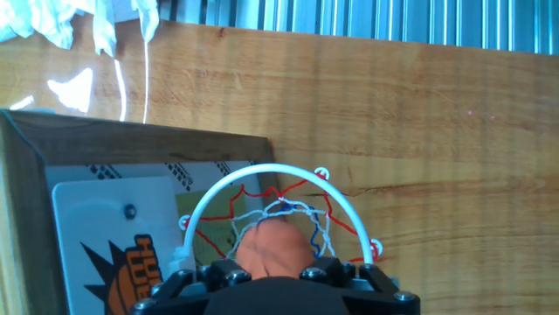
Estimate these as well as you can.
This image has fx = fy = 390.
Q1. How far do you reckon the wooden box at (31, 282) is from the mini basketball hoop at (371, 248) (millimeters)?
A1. 207 mm

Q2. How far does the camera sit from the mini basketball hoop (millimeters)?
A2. 282 mm

